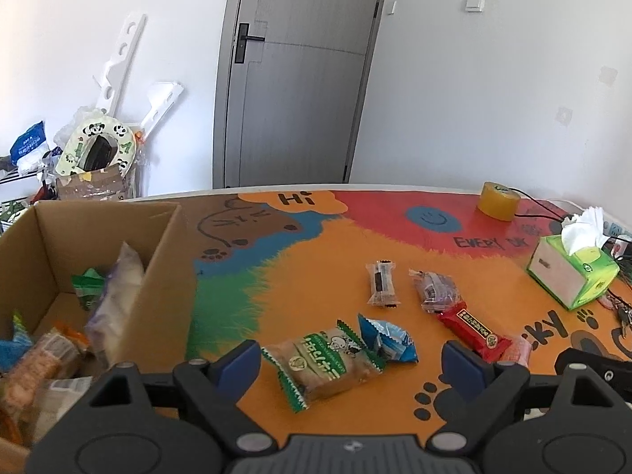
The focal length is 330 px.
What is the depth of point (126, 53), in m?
1.095
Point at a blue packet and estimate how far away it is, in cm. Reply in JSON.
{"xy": [387, 341], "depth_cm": 24.4}
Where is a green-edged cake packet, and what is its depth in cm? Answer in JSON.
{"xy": [322, 363], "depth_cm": 23.0}
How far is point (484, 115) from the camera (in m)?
1.045
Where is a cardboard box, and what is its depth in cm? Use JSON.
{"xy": [146, 280], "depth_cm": 15.3}
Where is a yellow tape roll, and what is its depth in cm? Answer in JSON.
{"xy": [498, 200], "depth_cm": 57.0}
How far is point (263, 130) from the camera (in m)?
1.725
